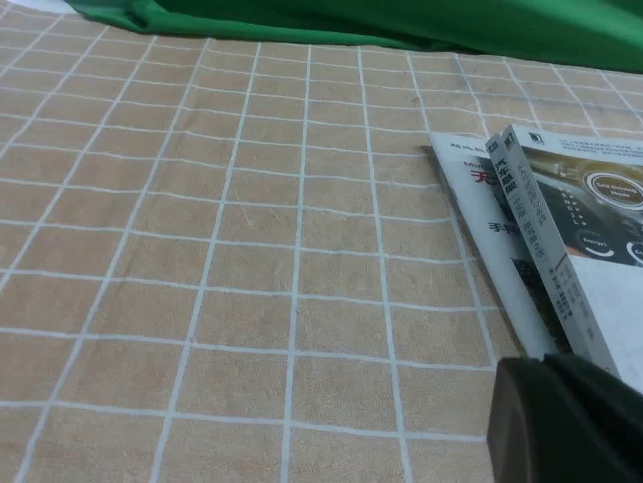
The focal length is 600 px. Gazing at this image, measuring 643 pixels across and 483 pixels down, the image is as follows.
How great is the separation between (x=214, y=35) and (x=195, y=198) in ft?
0.97

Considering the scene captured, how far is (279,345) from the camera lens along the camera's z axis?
319 millimetres

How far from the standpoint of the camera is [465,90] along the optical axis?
0.59 m

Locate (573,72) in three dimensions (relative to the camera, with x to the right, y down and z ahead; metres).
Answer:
(0.266, -0.178, 0.647)

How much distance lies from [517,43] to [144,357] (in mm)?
534

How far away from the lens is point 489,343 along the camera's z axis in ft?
1.08

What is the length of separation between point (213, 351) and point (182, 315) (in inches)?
1.24

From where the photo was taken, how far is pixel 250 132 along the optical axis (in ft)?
1.63

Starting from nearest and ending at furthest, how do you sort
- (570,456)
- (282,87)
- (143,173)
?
1. (570,456)
2. (143,173)
3. (282,87)

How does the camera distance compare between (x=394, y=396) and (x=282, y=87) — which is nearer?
(x=394, y=396)

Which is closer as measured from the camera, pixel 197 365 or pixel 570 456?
pixel 570 456

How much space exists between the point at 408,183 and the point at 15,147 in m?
0.29

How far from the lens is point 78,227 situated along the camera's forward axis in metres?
0.38

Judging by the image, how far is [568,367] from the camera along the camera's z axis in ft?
0.35

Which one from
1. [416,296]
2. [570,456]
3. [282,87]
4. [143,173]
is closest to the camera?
[570,456]

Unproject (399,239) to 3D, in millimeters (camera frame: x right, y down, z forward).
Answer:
(52, -1, 401)

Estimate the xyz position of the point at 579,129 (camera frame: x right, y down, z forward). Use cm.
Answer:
(22.9, -10.0, 54.5)

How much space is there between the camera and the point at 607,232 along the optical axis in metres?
0.36

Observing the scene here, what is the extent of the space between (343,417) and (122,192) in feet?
0.75

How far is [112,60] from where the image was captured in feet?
1.90

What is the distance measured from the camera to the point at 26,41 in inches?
23.45

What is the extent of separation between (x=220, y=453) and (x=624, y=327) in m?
0.20
